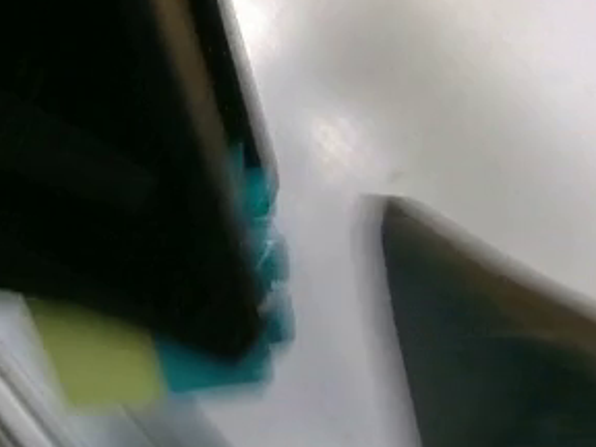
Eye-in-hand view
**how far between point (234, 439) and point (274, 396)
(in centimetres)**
roughly 2.1 centimetres

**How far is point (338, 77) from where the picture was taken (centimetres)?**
roughly 30.2 centimetres

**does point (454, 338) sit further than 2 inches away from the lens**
yes

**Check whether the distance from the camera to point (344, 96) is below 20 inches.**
yes

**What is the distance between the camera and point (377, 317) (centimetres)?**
roughly 29.8 centimetres

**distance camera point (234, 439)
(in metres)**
roughly 0.299 metres

